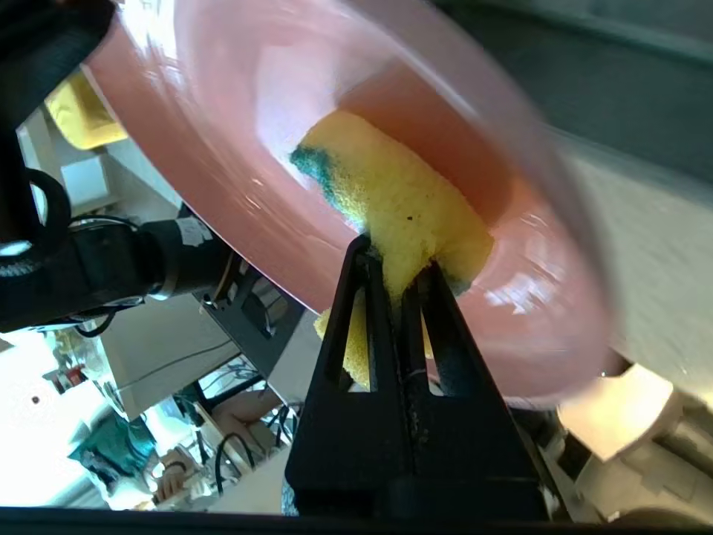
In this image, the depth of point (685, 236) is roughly 229 mm.
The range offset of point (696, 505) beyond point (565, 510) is 682 mm.
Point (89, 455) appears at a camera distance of 3854 mm.
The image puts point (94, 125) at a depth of 1881 mm.
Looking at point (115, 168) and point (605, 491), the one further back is point (115, 168).
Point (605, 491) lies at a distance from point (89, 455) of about 4038 mm.
